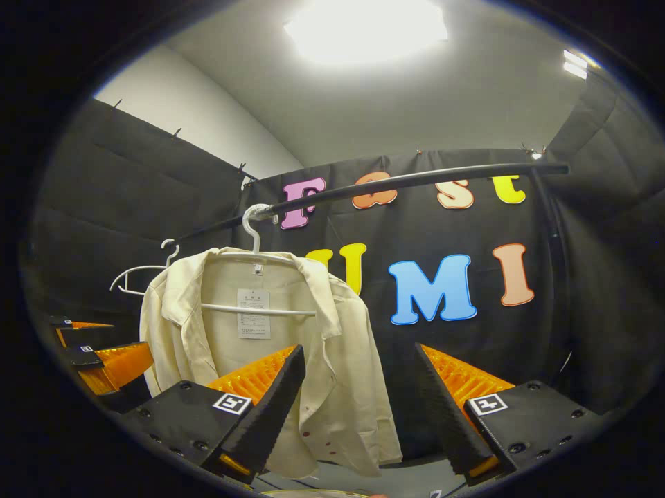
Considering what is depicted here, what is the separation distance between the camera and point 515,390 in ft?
0.17

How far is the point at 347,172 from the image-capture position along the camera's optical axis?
3.913 feet

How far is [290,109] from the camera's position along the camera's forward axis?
1.96 metres

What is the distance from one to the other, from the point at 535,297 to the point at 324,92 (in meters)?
2.50

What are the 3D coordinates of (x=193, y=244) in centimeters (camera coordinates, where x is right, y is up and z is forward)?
(-73.6, 3.1, 100.3)

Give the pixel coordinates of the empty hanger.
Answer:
(141, 270)

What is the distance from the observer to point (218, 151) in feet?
5.79

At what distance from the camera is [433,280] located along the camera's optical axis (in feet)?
2.61

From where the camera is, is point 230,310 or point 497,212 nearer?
point 230,310

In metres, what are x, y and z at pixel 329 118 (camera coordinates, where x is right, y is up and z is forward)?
(-0.088, 1.632, 2.062)

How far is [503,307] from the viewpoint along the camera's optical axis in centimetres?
64.2

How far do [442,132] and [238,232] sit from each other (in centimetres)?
237.0

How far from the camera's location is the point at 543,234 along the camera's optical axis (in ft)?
2.17

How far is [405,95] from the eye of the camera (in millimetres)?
1612

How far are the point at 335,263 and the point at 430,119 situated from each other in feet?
6.98

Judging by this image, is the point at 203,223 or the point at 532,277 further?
the point at 203,223

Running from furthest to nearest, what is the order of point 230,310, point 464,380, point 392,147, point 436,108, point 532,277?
point 392,147
point 436,108
point 532,277
point 230,310
point 464,380

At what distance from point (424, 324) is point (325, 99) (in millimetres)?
2385
